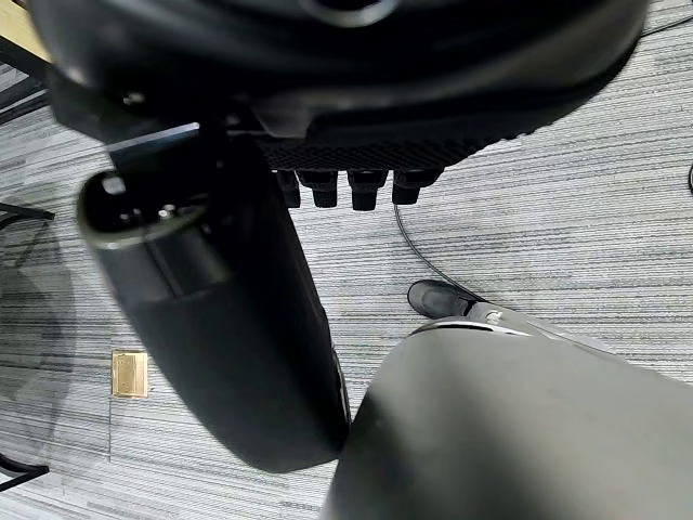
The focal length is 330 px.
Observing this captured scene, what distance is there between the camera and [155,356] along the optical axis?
0.206 ft

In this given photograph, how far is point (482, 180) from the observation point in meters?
0.60

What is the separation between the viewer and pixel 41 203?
1.00 m

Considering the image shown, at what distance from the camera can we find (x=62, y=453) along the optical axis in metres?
0.87

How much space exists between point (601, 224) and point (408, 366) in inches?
23.25

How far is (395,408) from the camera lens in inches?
4.04

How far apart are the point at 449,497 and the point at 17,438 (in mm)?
1395

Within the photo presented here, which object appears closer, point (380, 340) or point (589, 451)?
point (589, 451)

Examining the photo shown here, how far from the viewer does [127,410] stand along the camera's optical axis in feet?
2.67

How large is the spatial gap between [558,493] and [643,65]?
76.2cm

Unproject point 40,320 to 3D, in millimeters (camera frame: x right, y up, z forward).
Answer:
(-893, -149, 951)

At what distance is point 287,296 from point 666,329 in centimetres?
68.7

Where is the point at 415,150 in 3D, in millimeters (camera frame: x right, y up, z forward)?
(15, 26, 72)

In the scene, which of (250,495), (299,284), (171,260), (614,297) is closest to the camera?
(171,260)

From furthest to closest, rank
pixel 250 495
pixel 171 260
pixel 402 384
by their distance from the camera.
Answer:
pixel 250 495
pixel 402 384
pixel 171 260

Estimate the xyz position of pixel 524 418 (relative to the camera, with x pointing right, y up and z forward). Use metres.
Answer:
(0.050, -0.042, 0.092)

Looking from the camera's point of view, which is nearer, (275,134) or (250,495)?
(275,134)

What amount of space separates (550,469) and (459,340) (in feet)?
0.23

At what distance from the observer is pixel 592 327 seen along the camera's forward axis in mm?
540

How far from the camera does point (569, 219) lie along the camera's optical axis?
0.56m

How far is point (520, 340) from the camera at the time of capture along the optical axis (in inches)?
5.98

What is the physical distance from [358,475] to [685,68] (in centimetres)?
80.1

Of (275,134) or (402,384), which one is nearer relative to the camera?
(275,134)
